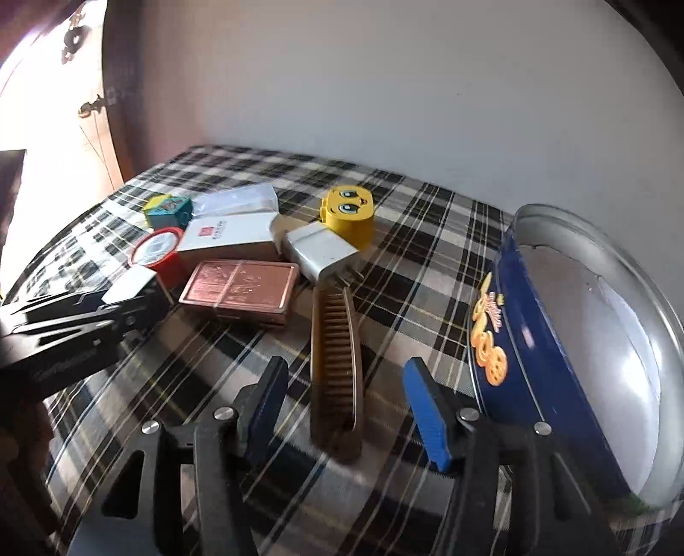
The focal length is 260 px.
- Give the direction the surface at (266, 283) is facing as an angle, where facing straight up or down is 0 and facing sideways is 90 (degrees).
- 4°
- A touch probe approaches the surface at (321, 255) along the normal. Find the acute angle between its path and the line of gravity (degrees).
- 1°
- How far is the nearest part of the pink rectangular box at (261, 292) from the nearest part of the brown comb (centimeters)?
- 1.3 cm
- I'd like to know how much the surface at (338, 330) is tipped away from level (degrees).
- 7°
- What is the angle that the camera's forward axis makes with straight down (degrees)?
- 46°
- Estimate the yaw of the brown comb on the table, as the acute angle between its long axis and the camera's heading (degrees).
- 4°
